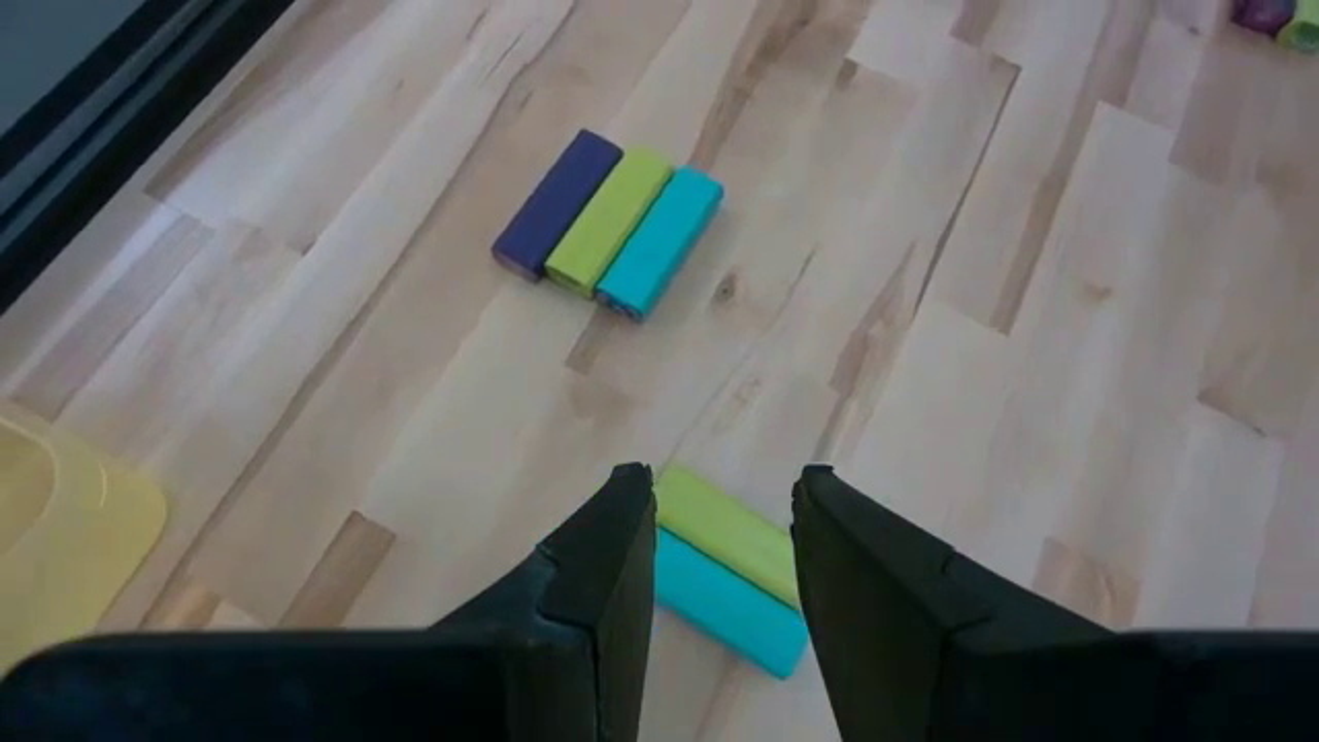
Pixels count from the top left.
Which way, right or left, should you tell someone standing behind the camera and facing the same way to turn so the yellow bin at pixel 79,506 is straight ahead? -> Left.
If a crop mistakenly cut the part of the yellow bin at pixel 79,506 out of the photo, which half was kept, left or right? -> Right.
